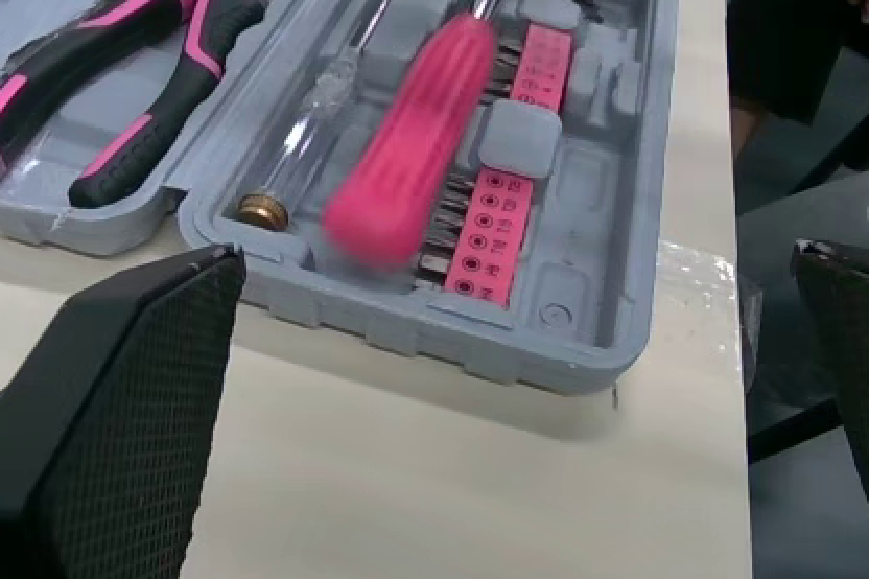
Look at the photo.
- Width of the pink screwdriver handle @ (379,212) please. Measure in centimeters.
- 2.3 centimeters
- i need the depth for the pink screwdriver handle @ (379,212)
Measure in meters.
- 0.203 meters
